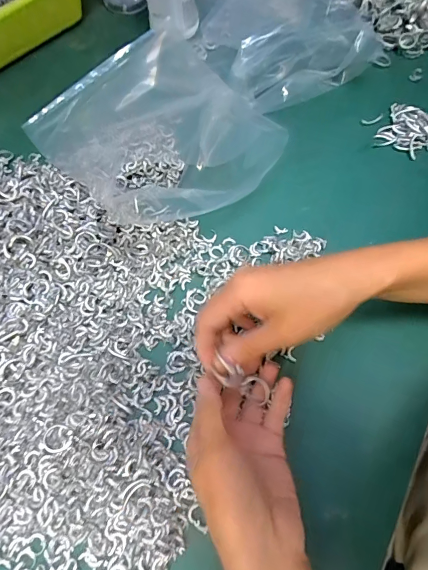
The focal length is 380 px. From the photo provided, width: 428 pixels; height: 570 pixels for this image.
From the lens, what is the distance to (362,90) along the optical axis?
45.9cm

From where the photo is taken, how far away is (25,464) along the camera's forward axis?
29.5 cm

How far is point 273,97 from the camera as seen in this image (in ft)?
1.485

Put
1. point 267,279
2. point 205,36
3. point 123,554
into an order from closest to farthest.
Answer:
point 267,279
point 123,554
point 205,36

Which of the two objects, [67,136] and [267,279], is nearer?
[267,279]

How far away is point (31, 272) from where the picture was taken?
13.36 inches

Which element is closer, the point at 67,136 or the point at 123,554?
the point at 123,554

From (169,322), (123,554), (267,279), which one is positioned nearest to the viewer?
(267,279)

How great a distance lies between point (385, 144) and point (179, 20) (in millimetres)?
302

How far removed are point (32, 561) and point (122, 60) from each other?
19.80 inches

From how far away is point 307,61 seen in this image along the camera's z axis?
1.486 ft

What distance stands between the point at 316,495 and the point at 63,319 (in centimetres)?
25.5

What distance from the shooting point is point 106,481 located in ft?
0.938

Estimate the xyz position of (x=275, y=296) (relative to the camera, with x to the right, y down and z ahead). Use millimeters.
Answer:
(38, 7, 236)

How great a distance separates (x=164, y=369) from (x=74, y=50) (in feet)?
1.465

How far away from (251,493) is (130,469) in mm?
117

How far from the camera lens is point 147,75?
45.7cm

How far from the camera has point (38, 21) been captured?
50.6 cm

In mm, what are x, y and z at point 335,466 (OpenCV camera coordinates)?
(97, 146, 303)

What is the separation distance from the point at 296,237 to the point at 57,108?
12.60 inches

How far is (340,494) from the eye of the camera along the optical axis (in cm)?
29.5

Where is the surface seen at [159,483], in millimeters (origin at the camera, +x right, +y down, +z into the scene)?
(-42, 153, 292)

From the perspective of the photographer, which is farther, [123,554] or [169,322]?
[169,322]
